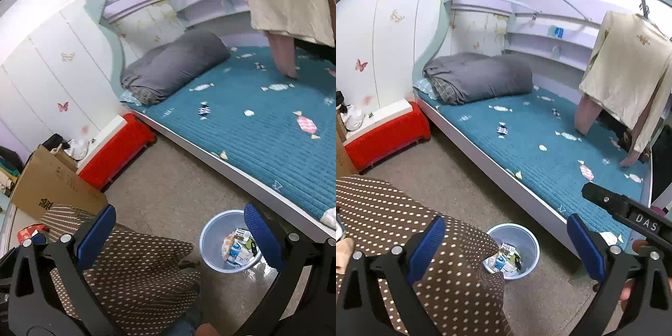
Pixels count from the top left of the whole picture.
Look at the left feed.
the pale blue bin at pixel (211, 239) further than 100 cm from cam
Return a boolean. False
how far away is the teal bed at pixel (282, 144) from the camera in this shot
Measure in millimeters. Roughly 423 mm.
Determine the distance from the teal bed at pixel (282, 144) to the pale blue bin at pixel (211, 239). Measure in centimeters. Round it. Around 48 cm.
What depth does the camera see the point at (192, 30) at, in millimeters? Roughly 1000 mm.
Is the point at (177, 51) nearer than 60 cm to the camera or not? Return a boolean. False
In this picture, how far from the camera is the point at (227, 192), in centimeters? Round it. Close to 91 cm.
